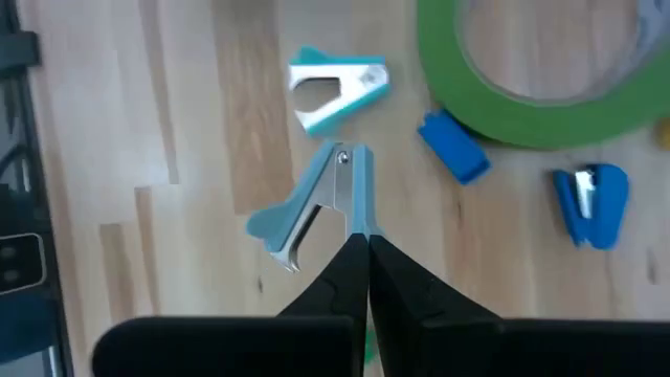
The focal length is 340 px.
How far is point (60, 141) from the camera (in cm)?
27.8
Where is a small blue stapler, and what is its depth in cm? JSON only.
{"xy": [592, 190], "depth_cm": 15.3}
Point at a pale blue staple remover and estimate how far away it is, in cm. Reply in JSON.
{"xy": [336, 183], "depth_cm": 13.0}
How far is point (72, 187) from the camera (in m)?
0.277
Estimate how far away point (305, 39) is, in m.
0.205
